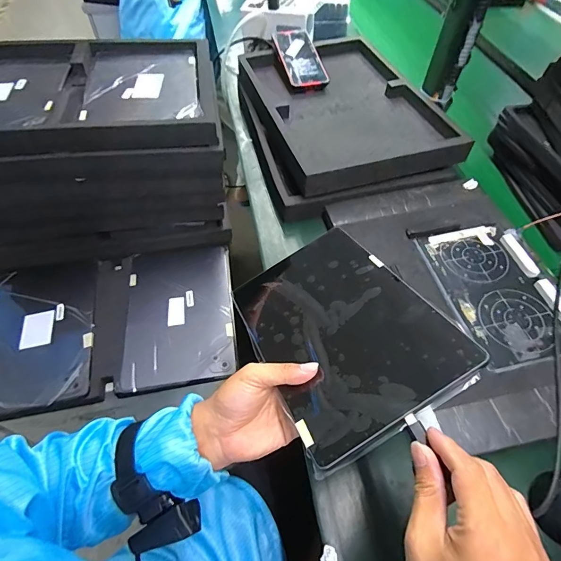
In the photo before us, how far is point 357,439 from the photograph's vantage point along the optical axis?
299 millimetres

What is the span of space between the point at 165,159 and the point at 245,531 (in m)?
0.525

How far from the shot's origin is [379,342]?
0.350 meters

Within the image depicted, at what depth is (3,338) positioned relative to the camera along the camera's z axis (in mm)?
567

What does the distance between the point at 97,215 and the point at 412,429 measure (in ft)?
1.768

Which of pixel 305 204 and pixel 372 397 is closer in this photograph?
pixel 372 397

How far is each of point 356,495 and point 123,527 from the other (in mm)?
238

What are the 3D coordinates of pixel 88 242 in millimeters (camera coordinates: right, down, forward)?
(-324, -65, 632)

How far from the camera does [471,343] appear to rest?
31.6cm

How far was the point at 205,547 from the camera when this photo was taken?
490 mm

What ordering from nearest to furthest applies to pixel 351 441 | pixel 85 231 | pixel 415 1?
pixel 351 441
pixel 85 231
pixel 415 1

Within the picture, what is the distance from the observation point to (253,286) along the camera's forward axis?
47.6 centimetres

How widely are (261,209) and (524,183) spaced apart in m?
0.446

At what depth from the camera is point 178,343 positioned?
0.571 m

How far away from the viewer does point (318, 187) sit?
22.46 inches

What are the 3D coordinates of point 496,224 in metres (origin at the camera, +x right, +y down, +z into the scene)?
(0.319, -0.083, 0.554)

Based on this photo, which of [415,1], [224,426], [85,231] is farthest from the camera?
[415,1]

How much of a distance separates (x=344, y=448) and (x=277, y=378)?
0.277 ft

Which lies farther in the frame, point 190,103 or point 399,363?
point 190,103

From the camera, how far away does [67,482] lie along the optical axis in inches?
13.68

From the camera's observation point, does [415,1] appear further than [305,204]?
Yes

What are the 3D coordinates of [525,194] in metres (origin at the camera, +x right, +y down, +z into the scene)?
(0.413, -0.145, 0.632)

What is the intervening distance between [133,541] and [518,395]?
428 mm
